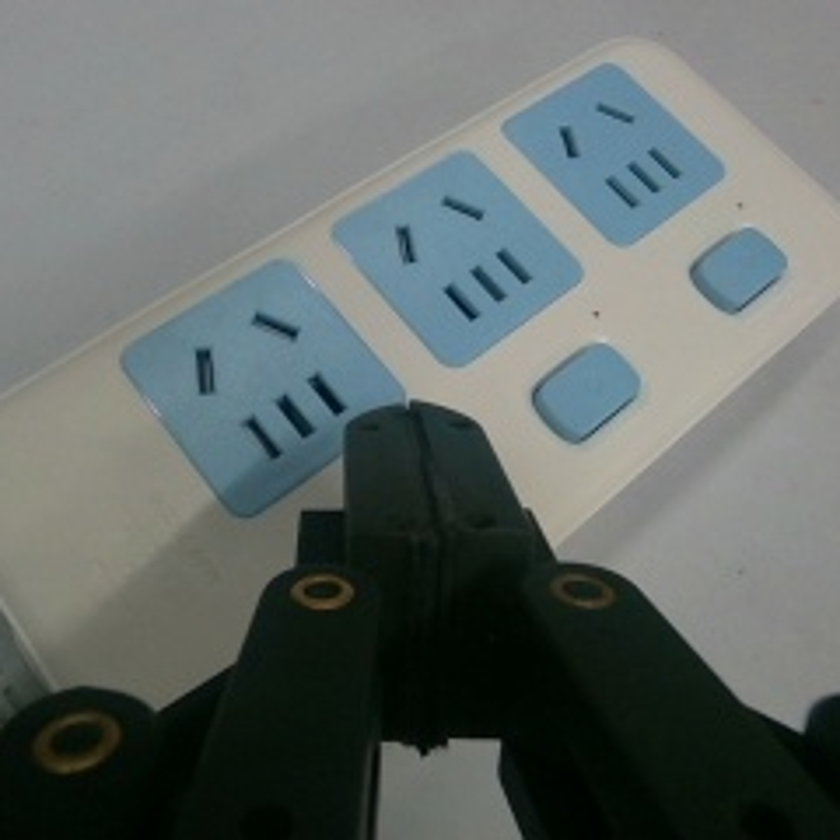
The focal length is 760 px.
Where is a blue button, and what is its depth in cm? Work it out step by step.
Pixel: (586, 393)
Endpoints: (563, 362), (607, 417)
Size in the image = √((607 - 563)² + (417 - 362)²) = 70 px
Real size ≈ 1.2 cm
Distance = focal length × real size / size in the image = 760 × 1.2 / 70 = 13.0 cm
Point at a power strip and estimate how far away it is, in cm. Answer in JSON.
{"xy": [565, 271], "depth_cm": 13.7}
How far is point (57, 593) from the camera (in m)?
0.11
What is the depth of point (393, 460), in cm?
9.0
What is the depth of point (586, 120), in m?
0.15
